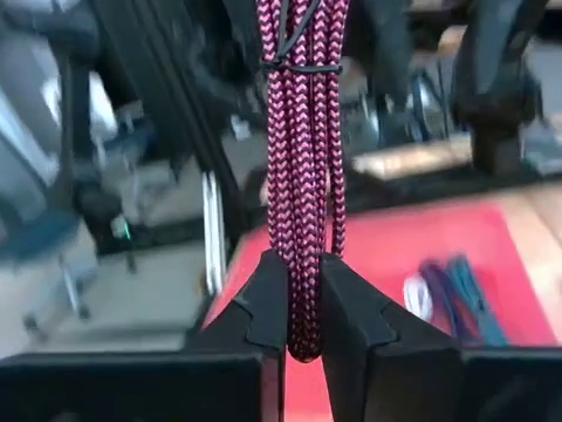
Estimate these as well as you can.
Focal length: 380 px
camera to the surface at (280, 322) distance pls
about 6.8 centimeters
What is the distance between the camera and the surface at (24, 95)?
about 319.7 centimeters
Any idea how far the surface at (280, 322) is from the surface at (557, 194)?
about 49.0 centimeters
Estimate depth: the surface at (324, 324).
about 9.3 centimeters
